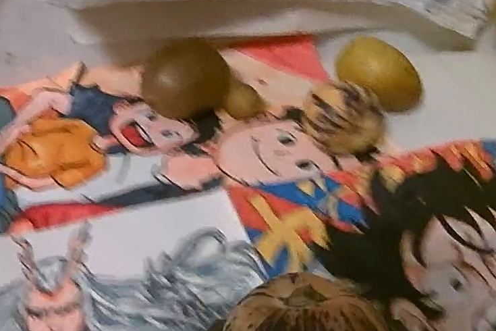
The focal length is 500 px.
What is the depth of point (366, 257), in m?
0.281
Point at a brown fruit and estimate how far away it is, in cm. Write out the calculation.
Pixel: (187, 79)
Endpoints: (141, 95), (227, 63)
Span in the image = √((227 − 141)² + (95 − 63)²) = 92 px
Physical span ≈ 6.5 cm
Distance from the camera = focal length × physical span ÷ span in the image = 500 × 6.5 ÷ 92 = 35.3 cm
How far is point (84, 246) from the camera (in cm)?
25.1
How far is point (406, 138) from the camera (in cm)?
37.9
